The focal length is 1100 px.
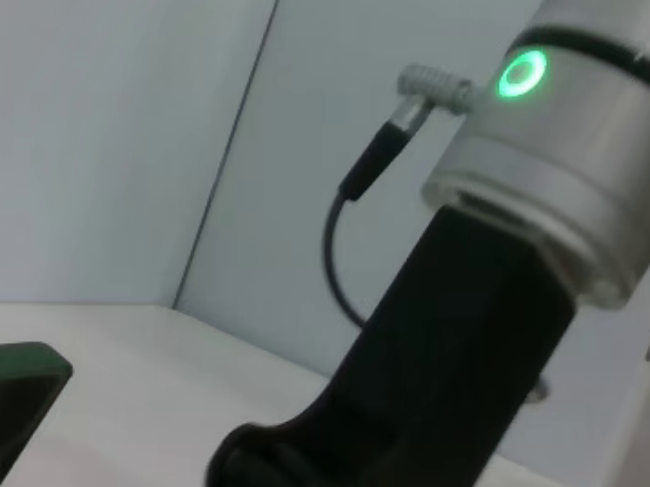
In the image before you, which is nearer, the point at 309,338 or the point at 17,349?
the point at 17,349

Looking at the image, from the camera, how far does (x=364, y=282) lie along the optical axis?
930 millimetres

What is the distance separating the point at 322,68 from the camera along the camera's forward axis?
0.947 metres

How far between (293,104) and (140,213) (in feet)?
0.558

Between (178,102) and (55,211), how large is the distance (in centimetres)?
15.1

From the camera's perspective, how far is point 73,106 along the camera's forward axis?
2.504ft

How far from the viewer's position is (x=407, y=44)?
920 millimetres

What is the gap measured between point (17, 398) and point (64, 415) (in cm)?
22.1

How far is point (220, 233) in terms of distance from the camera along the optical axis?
0.977 m

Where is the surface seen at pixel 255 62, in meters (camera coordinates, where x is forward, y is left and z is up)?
(0.963, 0.061, 0.159)

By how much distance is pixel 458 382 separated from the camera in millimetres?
290

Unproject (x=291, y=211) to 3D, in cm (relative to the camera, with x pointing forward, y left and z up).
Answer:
(95.4, 2.9, 2.7)

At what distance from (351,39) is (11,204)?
1.118ft

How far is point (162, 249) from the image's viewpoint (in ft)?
3.063

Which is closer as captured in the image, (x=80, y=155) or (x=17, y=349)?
(x=17, y=349)

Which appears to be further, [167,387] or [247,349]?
[247,349]

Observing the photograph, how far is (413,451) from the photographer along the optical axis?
28.8cm

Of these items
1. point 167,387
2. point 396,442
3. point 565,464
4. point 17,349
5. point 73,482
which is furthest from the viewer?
point 565,464

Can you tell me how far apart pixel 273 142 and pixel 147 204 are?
0.441 ft

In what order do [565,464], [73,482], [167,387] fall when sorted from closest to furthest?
[73,482] → [167,387] → [565,464]

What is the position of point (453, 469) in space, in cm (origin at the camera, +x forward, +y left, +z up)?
(29.6, -3.3, -5.9)

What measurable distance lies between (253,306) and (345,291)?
8.6 centimetres

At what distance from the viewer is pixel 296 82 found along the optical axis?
3.132 ft
